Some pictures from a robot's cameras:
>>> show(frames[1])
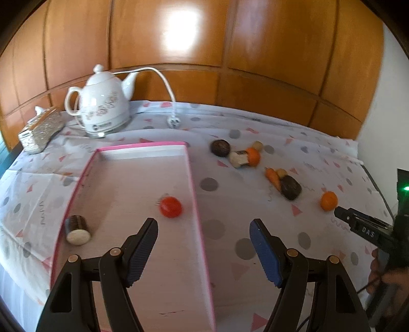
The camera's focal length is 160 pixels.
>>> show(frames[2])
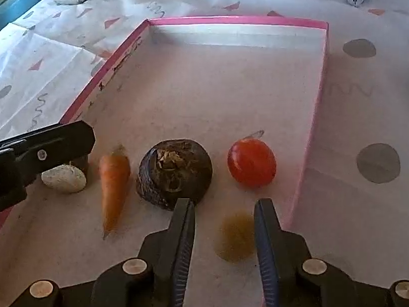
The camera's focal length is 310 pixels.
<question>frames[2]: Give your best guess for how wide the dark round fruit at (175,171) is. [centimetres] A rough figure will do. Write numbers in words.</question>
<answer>five centimetres</answer>
